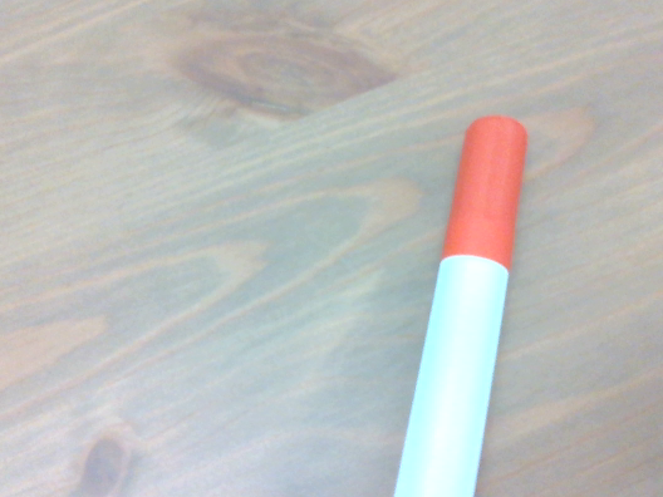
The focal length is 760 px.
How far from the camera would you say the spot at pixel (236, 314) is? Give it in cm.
about 17.4 centimetres
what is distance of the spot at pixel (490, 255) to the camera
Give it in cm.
about 16.0 centimetres
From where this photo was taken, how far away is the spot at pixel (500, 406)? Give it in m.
about 0.162 metres
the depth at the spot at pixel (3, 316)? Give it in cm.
about 17.8 centimetres
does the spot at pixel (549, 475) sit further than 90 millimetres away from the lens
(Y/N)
Y
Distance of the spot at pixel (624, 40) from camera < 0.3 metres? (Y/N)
Y
